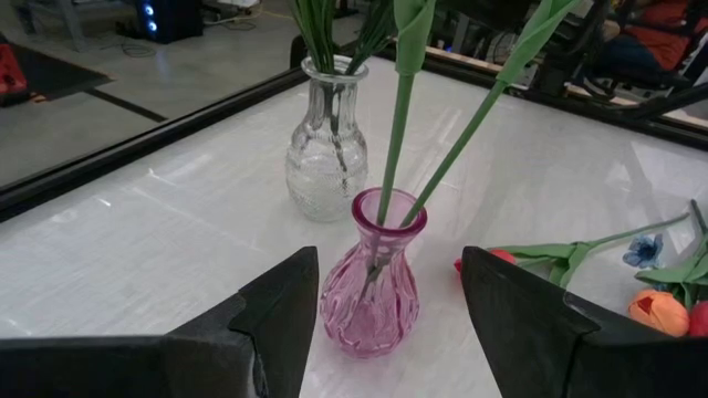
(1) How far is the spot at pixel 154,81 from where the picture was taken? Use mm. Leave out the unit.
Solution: 2397
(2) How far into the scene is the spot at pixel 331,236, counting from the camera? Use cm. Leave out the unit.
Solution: 31.9
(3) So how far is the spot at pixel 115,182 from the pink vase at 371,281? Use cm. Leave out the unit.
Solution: 28.4
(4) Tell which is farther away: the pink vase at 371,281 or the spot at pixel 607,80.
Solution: spot at pixel 607,80
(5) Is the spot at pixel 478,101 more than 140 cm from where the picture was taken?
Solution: No.
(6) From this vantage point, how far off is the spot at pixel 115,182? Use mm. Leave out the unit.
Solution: 337
